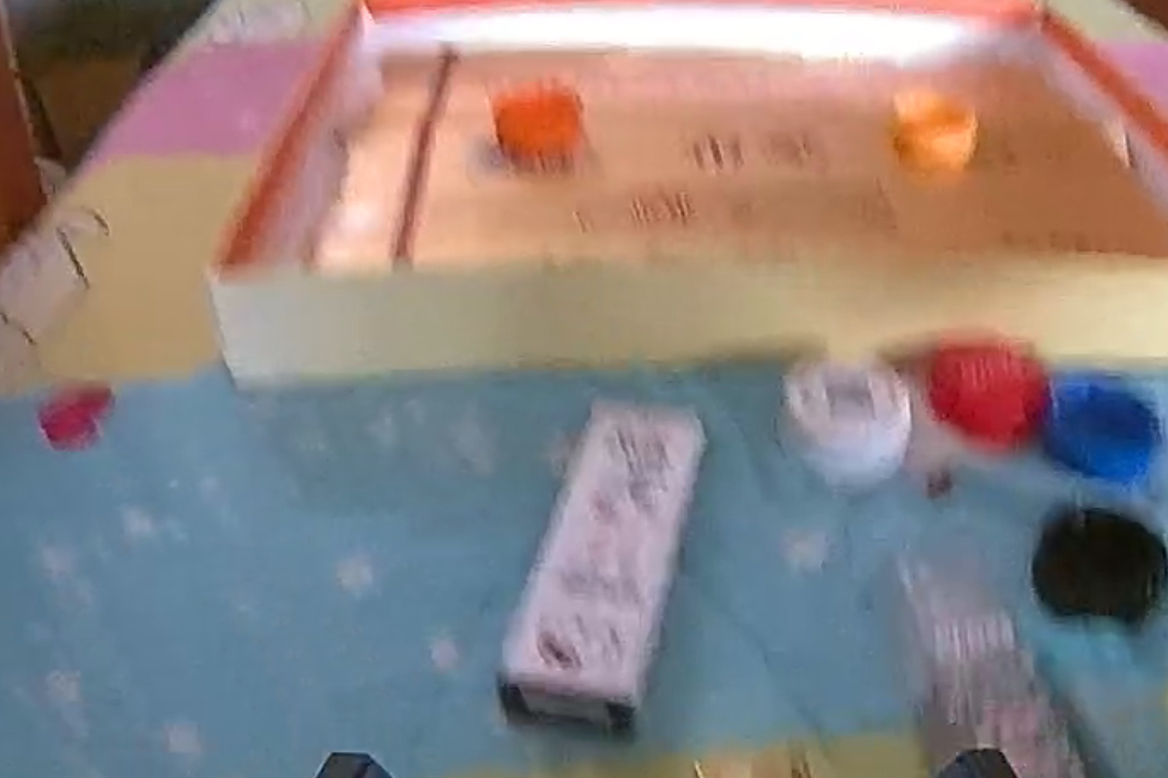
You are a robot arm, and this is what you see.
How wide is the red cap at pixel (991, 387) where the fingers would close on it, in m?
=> 0.030 meters
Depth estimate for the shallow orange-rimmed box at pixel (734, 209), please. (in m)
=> 0.312 meters
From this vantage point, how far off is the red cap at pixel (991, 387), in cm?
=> 24.2 centimeters
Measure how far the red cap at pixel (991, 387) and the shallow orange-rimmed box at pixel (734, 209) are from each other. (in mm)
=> 109 millimeters
